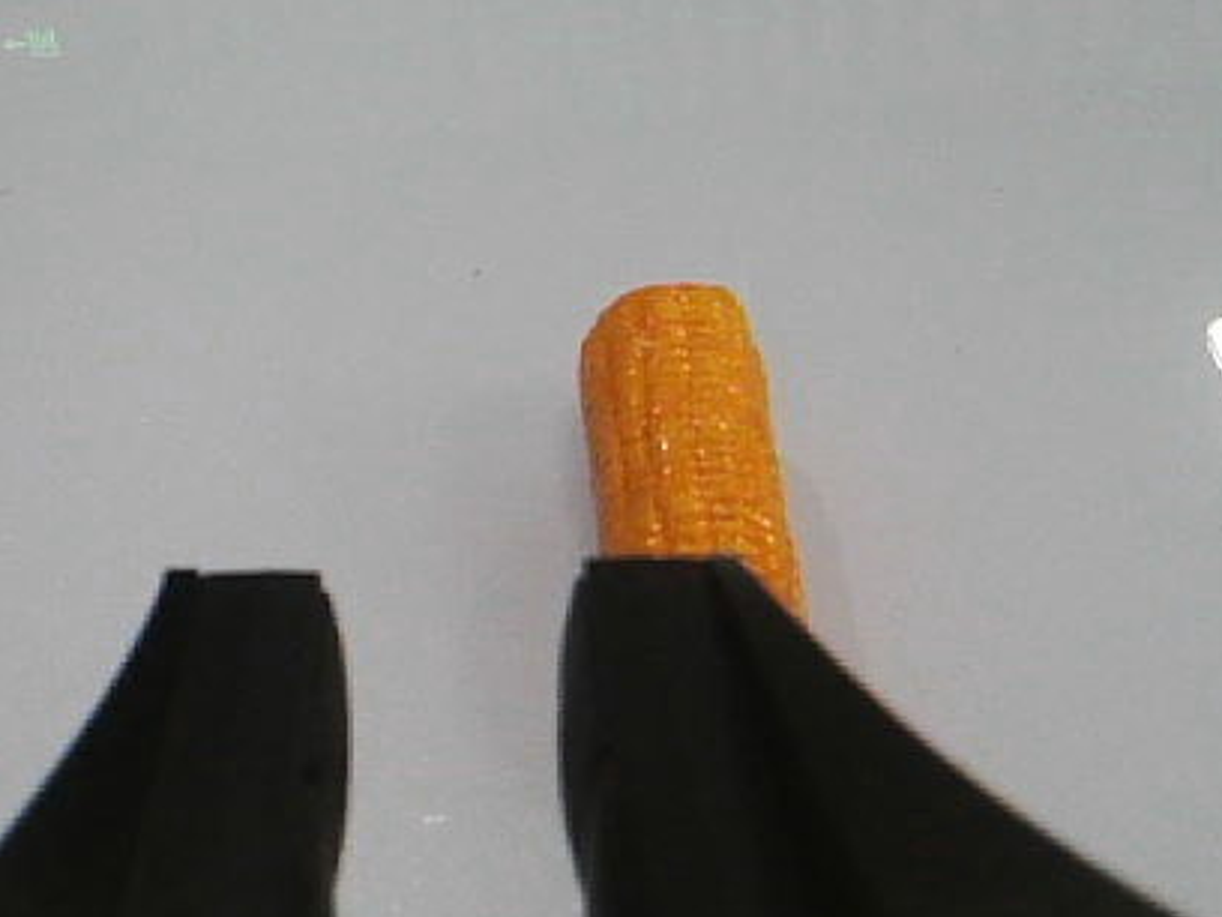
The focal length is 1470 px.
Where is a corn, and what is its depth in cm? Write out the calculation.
Pixel: (678, 412)
Edges: (595, 474), (772, 442)
Apparent size = √((772 - 595)² + (474 - 442)²) = 180 px
True size ≈ 3.8 cm
Distance = focal length · true size / apparent size = 1470 · 3.8 / 180 = 31.0 cm
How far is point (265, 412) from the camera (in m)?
0.41
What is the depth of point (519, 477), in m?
0.37
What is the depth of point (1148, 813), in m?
0.27
